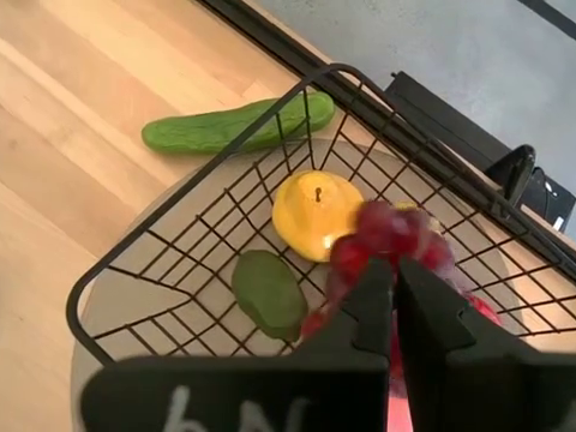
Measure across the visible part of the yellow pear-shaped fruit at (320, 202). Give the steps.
Real span ≈ 6.7 cm
Edges: (287, 242), (342, 177)
Span in the image = √((342 − 287)² + (242 − 177)²) = 85 px
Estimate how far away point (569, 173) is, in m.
1.33
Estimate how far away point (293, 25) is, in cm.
127.8
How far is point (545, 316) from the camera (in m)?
0.37
